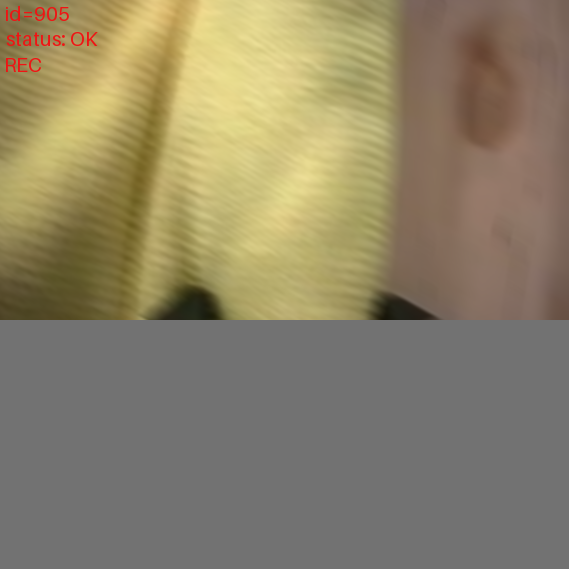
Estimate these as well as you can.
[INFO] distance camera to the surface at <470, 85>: 5 inches
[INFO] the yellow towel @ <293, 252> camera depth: 4 inches
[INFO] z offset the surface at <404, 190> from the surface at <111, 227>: 1 inch
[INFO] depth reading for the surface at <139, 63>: 4 inches
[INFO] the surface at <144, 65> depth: 4 inches
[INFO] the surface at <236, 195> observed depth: 4 inches
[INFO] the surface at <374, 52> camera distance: 4 inches
